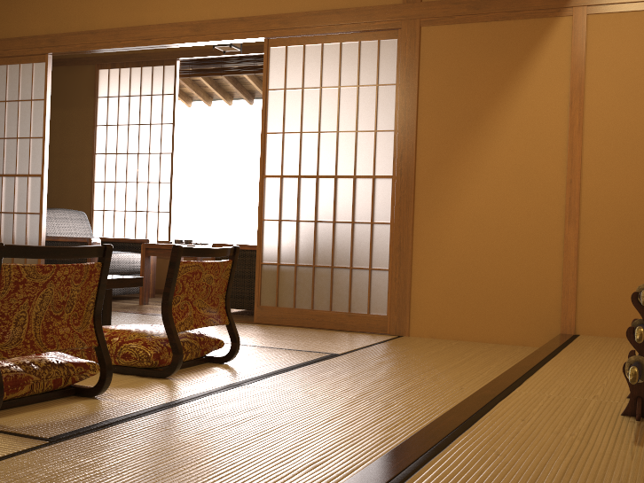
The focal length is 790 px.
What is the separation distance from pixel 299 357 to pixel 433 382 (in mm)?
826

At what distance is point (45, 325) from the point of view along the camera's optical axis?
2.59 m

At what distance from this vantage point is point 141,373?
326cm

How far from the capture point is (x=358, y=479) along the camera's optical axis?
164 cm

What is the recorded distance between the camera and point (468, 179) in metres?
4.75

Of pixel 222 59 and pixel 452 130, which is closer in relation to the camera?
pixel 452 130

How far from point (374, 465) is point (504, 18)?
358 centimetres

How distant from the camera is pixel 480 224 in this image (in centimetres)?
471

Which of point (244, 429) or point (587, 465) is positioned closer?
point (587, 465)

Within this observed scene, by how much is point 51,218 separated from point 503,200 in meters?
4.10

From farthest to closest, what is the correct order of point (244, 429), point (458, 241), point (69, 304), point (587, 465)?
1. point (458, 241)
2. point (69, 304)
3. point (244, 429)
4. point (587, 465)

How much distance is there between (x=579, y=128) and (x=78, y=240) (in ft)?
13.2

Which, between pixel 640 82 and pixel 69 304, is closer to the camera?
pixel 69 304

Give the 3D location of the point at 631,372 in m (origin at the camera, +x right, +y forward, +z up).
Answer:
(0.81, 2.03, -0.34)

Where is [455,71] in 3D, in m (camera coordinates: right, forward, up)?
(0.82, 4.79, 1.04)

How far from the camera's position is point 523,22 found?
4615 mm

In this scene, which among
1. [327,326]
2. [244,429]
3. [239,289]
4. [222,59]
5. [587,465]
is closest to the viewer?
[587,465]

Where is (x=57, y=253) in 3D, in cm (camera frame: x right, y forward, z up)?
(-85, 257, -4)

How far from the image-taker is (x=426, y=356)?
160 inches

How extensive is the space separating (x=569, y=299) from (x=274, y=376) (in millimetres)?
1996

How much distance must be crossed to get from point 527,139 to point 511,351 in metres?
1.25

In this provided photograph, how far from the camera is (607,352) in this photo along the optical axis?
3735 millimetres

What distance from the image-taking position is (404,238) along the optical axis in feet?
16.1
